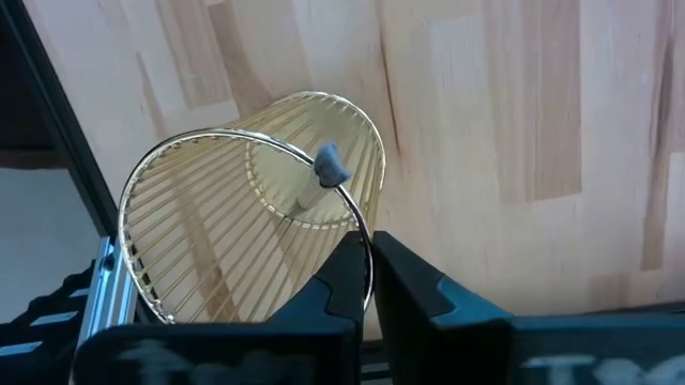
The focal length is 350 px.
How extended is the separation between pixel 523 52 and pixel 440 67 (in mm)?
41

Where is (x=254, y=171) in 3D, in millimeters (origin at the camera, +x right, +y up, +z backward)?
(-51, 11, -207)

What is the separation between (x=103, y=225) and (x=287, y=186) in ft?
0.414

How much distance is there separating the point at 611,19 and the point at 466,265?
146 millimetres

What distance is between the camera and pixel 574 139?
18.4cm

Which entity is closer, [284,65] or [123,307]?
[284,65]

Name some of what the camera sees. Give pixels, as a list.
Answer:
- wire basket [231,231]

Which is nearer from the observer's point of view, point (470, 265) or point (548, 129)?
point (548, 129)

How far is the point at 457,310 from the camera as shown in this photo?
0.061 meters

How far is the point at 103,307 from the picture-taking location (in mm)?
209

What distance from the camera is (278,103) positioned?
19.0cm

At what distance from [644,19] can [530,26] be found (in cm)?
5.1

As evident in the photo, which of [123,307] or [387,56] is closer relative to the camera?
[387,56]

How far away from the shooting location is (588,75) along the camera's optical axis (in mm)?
173

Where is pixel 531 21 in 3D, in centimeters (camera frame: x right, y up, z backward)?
(9.2, 8.2, -16.8)

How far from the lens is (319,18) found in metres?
0.175

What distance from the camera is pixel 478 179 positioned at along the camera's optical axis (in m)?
0.196

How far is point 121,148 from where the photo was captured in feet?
0.680
